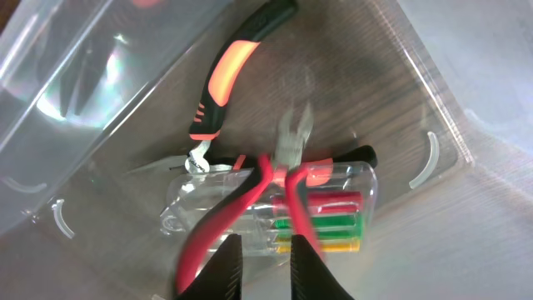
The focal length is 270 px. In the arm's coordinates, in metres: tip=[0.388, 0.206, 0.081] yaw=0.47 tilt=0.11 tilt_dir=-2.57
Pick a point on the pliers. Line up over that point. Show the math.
Pliers: at (261, 174)
Where the gripper would land: (279, 148)
Gap right in the image ≈ -0.009 m
Gap up in the image ≈ -0.012 m
Image right, in the arm's axes = (cos(yaw), sin(yaw)) = (cos(0.47), sin(0.47)) = (0.892, 0.453)
Image up, in the arm's axes = (-sin(yaw), cos(yaw)) = (-0.453, 0.892)
Move = gap right × image right + gap up × image up = -0.009 × (0.892, 0.453) + (-0.012) × (-0.453, 0.892) = (-0.003, -0.015) m
New position = tip + move = (0.388, 0.206) + (-0.003, -0.015) = (0.385, 0.191) m
Length of the move = √((-0.003)² + (-0.015)²) = 0.015 m
Lined up before the move (within 0.02 m)? 0.015 < 0.02, so yes
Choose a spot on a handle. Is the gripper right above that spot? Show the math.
Handle: at (256, 25)
Where the gripper would land: (279, 148)
Gap right in the image ≈ -0.013 m
Gap up in the image ≈ 0.071 m
Image right, in the arm's axes = (cos(yaw), sin(yaw)) = (cos(0.47), sin(0.47)) = (0.892, 0.453)
Image up, in the arm's axes = (-sin(yaw), cos(yaw)) = (-0.453, 0.892)
Move = gap right × image right + gap up × image up = -0.013 × (0.892, 0.453) + 0.071 × (-0.453, 0.892) = (-0.044, 0.057) m
New position = tip + move = (0.388, 0.206) + (-0.044, 0.057) = (0.344, 0.263) m
Length of the move = √((-0.044)² + 0.057²) = 0.072 m
Lined up (within 0.02 m)? 0.072 ≥ 0.02, so no
